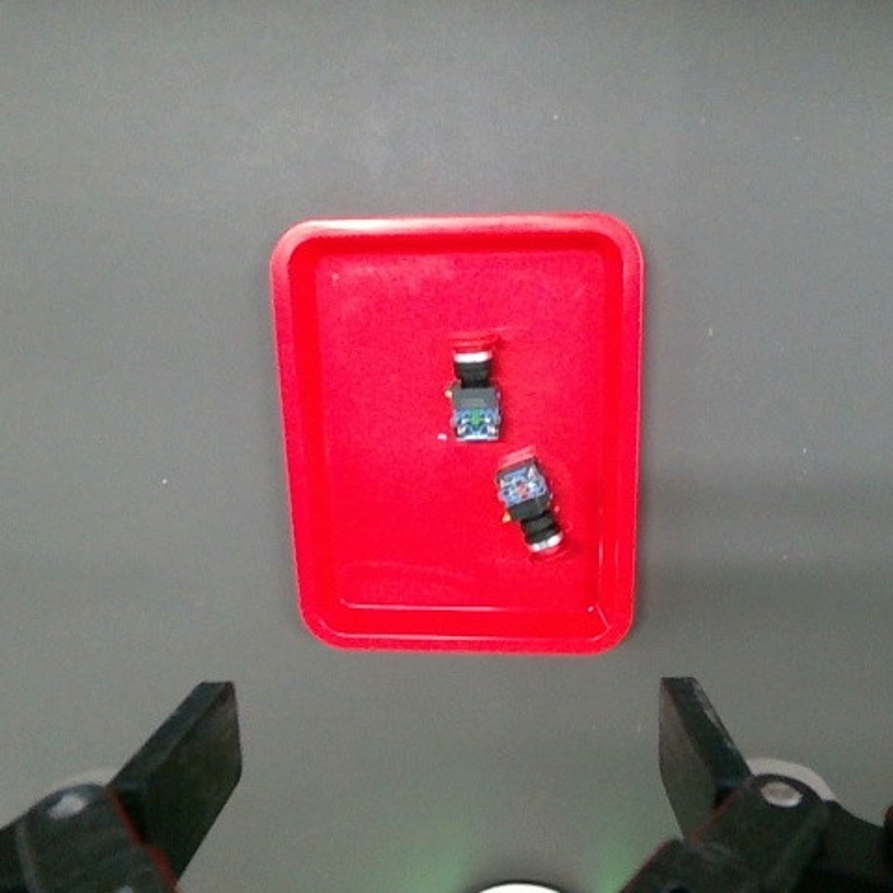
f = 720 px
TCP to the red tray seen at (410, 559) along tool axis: 0.422 m
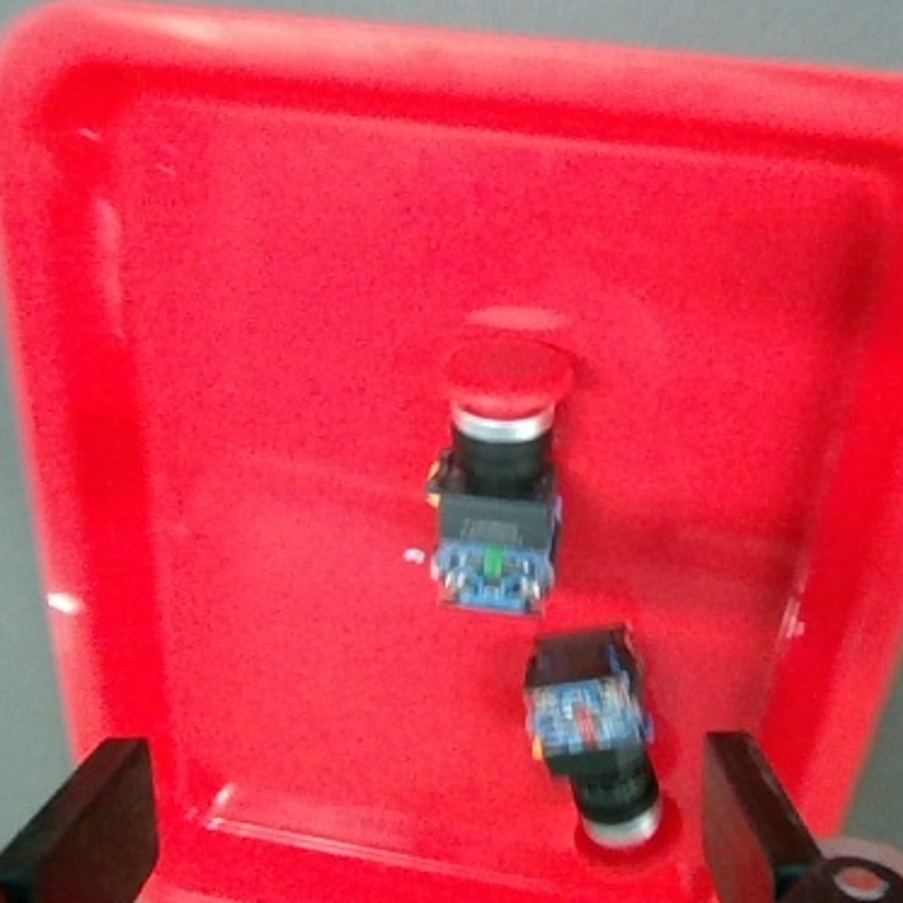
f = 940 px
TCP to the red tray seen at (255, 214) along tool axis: 0.121 m
